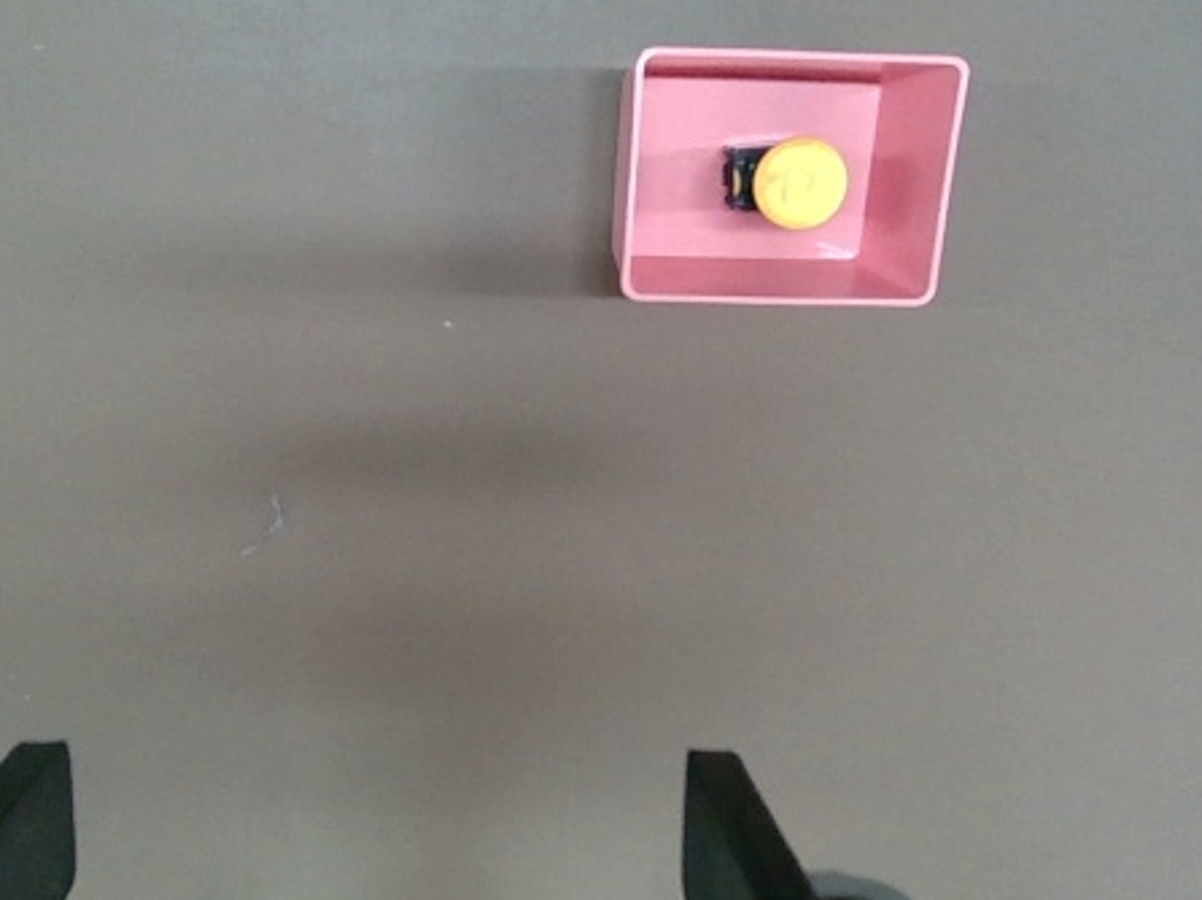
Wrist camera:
### How wide is the yellow button at pixel 801,176, so I know how far to open the claw?
1.5 inches, roughly.

### Kindly provide the distance between the yellow button at pixel 801,176 and the pink box at pixel 885,109.
About 4.0 inches, straight-line.

### I want to know how far the pink box at pixel 885,109 is from the camera.
Around 20.1 inches.

